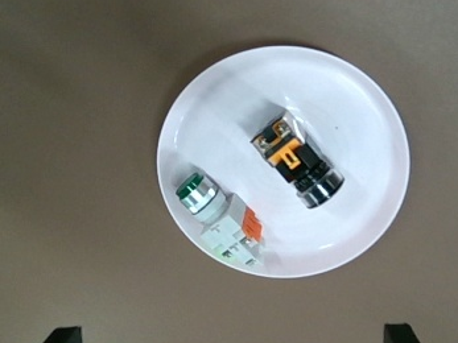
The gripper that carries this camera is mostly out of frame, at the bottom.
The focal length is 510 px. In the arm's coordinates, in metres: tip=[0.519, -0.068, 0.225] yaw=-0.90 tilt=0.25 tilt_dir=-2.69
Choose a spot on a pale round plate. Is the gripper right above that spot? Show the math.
Pale round plate: pixel (350, 119)
Going straight down, the gripper lands at: (264, 131)
Error right in the image ≈ 0.062 m
Error up in the image ≈ 0.001 m
Image right, in the arm's axes = (cos(yaw), sin(yaw)) = (cos(-0.90), sin(-0.90)) = (0.622, -0.783)
Image up, in the arm's axes = (-sin(yaw), cos(yaw)) = (0.783, 0.622)
Move = error right × image right + error up × image up = 0.062 × (0.622, -0.783) + 0.001 × (0.783, 0.622) = (0.039, -0.048) m
Target = tip + move = (0.519, -0.068) + (0.039, -0.048) = (0.558, -0.116) m
Length of the move = √(0.039² + (-0.048)²) = 0.062 m
Lined up (within 0.02 m)? 0.062 ≥ 0.02, so no
